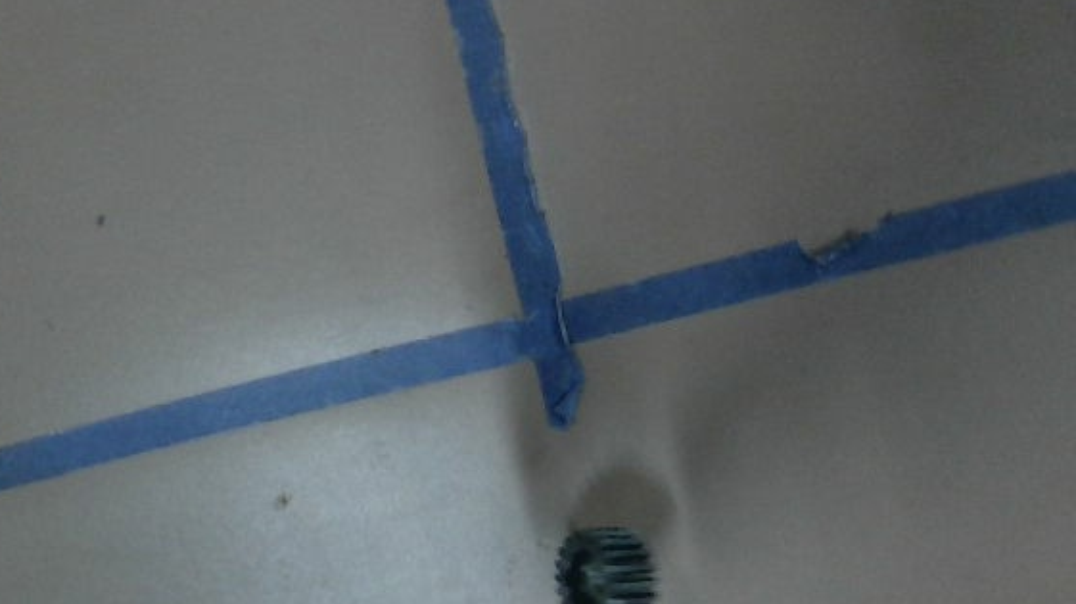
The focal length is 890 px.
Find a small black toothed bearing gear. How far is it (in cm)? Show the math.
Position in the image: (605, 574)
Edge pixels: (559, 585), (652, 572)
Size in the image = √((652 − 559)² + (585 − 572)²) = 94 px
Physical size ≈ 2.1 cm
Depth = focal length × physical size ÷ size in the image = 890 × 2.1 ÷ 94 = 19.9 cm
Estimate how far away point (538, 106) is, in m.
0.188
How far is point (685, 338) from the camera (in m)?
0.195
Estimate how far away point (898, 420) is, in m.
0.193
